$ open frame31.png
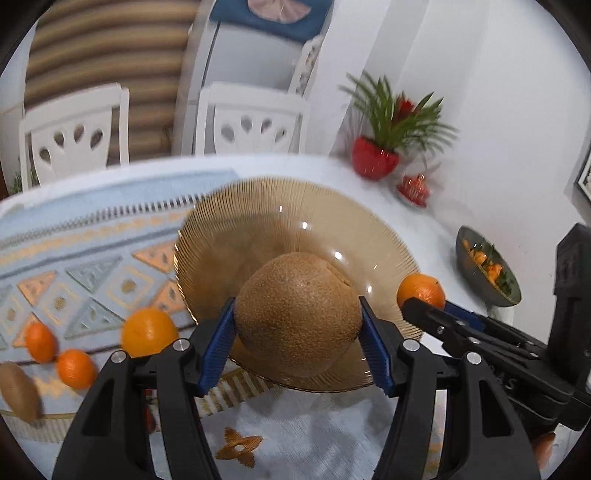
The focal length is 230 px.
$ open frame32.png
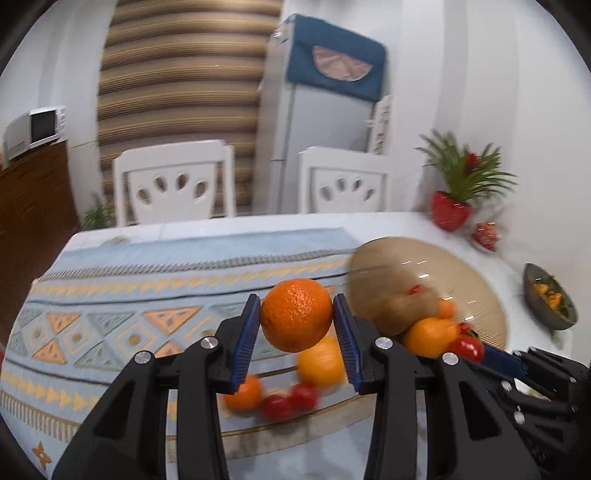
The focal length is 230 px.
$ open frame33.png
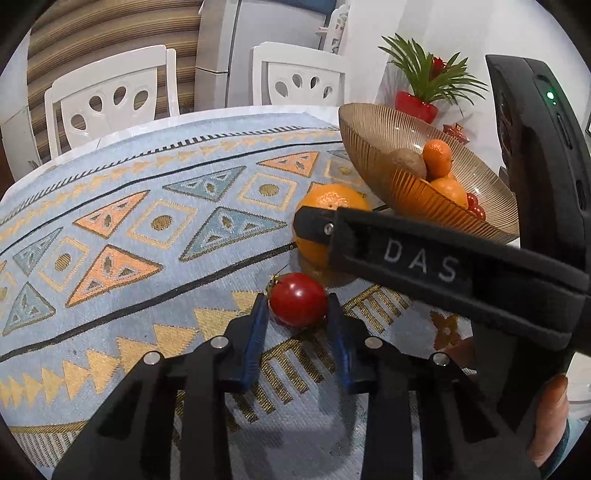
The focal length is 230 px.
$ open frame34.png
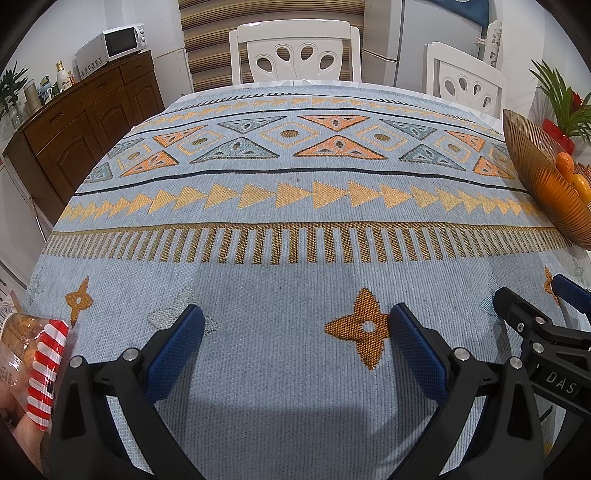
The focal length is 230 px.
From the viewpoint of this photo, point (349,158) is 19.2 cm away.
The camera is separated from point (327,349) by 10.2 cm.
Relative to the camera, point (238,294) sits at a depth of 12.0 cm.
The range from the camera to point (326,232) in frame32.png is 52.9 cm.
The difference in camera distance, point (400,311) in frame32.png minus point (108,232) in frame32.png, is -16.8 cm.
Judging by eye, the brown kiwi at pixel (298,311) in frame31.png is 8.4 cm from the camera.
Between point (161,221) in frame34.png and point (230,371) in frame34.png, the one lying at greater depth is point (161,221) in frame34.png.
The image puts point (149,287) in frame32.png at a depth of 28.9 cm.
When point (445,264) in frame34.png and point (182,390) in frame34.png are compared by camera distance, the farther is point (445,264) in frame34.png.
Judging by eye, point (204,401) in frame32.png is 5.1 cm from the camera.
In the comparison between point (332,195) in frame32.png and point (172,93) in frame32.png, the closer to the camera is point (332,195) in frame32.png.
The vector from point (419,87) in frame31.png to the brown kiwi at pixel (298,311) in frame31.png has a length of 84.5 cm.
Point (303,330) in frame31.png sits 8.3 cm from the camera.
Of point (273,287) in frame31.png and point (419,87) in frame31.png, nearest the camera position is point (273,287) in frame31.png.
